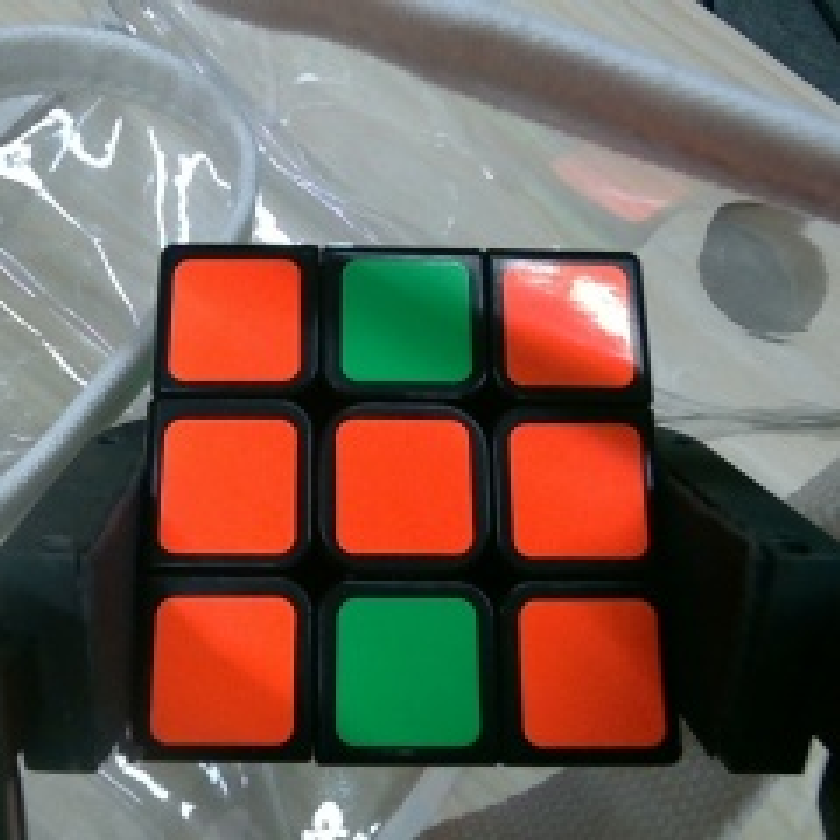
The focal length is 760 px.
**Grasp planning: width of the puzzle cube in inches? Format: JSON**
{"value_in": 2.1}

